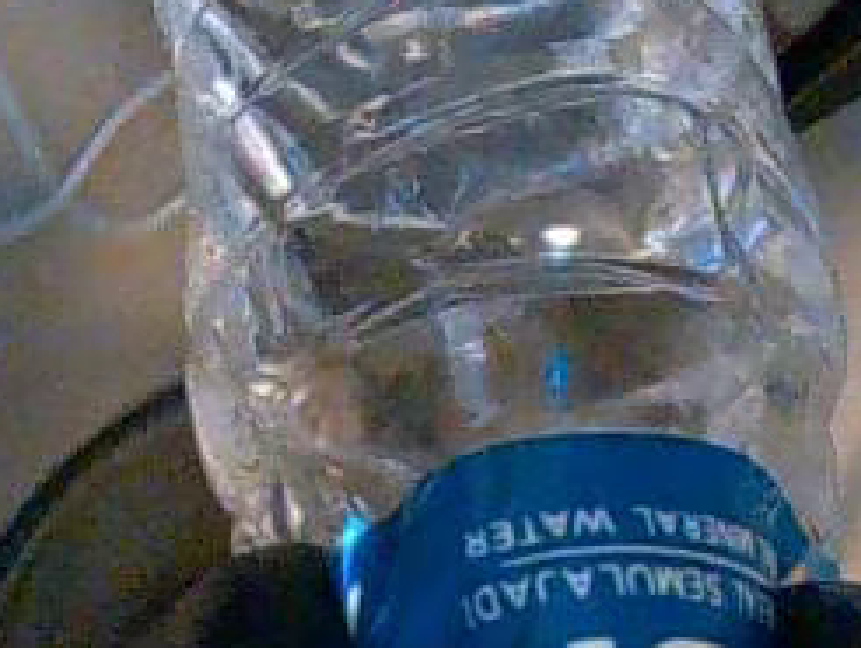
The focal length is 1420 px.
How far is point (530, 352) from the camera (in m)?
0.106
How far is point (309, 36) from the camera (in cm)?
12.2
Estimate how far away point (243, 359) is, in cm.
11.9
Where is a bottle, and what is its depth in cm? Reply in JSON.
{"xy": [519, 334], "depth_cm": 10.7}
